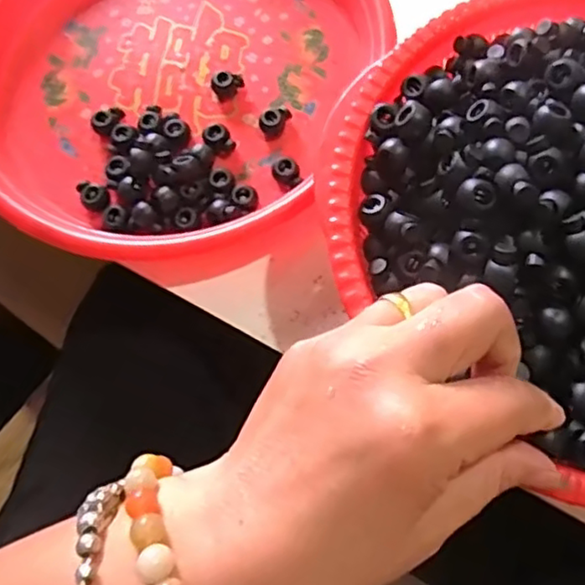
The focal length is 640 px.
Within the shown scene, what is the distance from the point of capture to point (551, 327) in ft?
0.78

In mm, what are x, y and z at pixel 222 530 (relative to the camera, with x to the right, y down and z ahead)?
(-19, 69, 202)

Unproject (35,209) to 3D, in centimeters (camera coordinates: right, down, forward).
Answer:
(-12.8, -4.3, 34.0)

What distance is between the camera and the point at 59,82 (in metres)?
0.39

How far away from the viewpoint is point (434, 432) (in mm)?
179

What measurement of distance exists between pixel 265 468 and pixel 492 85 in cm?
18.1

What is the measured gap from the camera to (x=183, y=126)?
0.37 meters

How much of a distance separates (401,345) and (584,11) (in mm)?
203

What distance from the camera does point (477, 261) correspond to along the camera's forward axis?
24.8 centimetres

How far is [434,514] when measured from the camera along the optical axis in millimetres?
201

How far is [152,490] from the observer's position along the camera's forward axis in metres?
0.22

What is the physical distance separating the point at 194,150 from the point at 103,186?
0.05 metres

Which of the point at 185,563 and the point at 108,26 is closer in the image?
the point at 185,563

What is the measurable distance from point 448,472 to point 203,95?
0.28 metres

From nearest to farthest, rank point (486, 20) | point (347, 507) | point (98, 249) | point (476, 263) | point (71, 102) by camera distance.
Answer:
point (347, 507) < point (476, 263) < point (486, 20) < point (98, 249) < point (71, 102)

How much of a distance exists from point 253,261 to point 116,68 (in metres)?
0.15

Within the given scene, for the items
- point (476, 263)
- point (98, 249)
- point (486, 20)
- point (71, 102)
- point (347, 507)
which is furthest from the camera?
point (71, 102)

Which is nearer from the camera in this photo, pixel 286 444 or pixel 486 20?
pixel 286 444

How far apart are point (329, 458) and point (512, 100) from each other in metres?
0.17

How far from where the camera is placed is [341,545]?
0.624 ft

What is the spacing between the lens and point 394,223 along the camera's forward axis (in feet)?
0.85

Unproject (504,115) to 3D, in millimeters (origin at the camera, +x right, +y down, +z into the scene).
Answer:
(90, -75, 255)
